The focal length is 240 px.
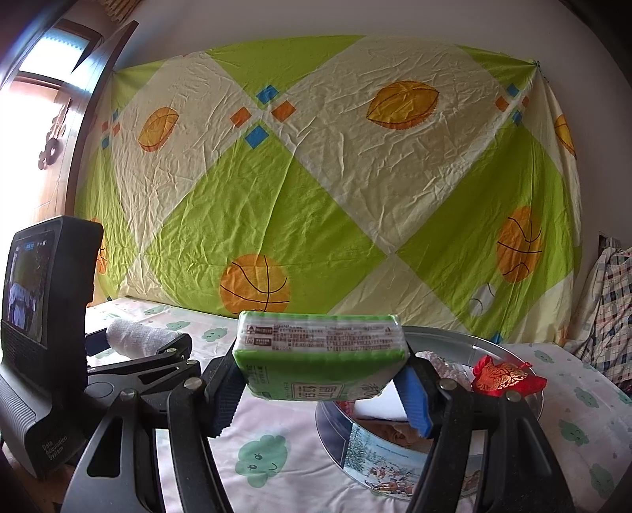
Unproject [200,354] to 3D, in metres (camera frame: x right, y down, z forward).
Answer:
(-0.191, 0.134, 0.343)

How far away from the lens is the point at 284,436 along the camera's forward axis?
20.4cm

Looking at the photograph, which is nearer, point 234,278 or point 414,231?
point 414,231

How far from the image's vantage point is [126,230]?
47.9 cm

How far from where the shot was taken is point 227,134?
1.342ft

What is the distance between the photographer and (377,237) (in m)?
0.411

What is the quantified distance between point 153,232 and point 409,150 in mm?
571

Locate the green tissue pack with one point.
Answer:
(320,355)

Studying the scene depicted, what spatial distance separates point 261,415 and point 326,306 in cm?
26.5

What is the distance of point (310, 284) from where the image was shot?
0.448 m

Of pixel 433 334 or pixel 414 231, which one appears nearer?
pixel 433 334

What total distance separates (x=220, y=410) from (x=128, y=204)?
2.127 ft

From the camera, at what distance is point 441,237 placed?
1.340 ft

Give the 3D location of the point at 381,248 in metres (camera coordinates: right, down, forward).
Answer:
(0.110, -0.040, 0.415)

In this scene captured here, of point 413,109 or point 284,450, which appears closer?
point 284,450

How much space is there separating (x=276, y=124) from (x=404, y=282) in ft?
1.274

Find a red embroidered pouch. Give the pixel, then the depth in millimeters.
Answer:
(506, 379), 175 millimeters

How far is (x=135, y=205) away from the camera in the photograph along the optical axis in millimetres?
464

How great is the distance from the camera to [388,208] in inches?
15.72
